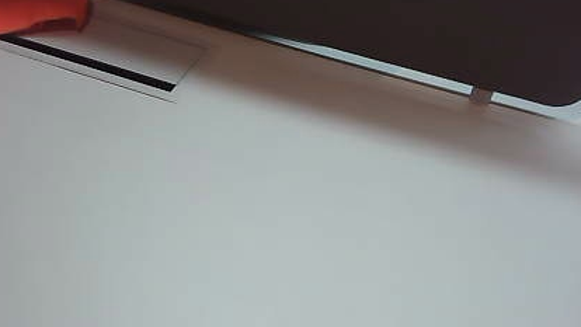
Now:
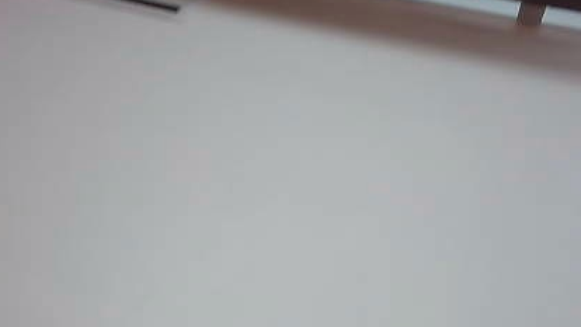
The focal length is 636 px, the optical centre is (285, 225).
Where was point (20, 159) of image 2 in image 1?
[46, 266]
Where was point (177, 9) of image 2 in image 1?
[173, 87]
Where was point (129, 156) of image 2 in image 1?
[135, 262]
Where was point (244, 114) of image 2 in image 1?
[229, 213]
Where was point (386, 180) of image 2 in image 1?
[342, 285]
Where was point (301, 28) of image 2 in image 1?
[279, 110]
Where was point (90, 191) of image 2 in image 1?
[105, 300]
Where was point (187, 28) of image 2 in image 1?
[183, 108]
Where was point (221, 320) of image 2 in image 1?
out of view
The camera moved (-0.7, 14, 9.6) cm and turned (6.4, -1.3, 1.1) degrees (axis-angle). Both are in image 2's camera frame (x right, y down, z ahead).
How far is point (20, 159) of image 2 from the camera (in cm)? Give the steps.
Same point in image 1: (46, 266)
Lens distortion: small
With the camera's turn undone = (46, 266) rotated by (-6.4, 1.3, -1.1) degrees = (61, 342)
Parallax in y = 342 − 159 = 183 px
Pixels from centre = 342 − 225 = 117 px
Depth = (focal length × move down − pixels from centre × move ahead) / parallax = (636 × 14 − 117 × 9.6) / 183 = (8904 − 1123.2) / 183 = 7780.8 / 183 = 42.5 cm
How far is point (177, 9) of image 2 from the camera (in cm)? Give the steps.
Same point in image 1: (173, 87)
Lens distortion: small
With the camera's turn undone = (173, 87) rotated by (-6.4, 1.3, -1.1) degrees = (188, 162)
Parallax in y = 162 − 9 = 153 px
Pixels from centre = 162 − 225 = -63 px
Depth = (focal length × move down − pixels from centre × move ahead) / parallax = (636 × 14 − (-63) × 9.6) / 153 = (8904 − (-604.8)) / 153 = 9508.8 / 153 = 62.1 cm
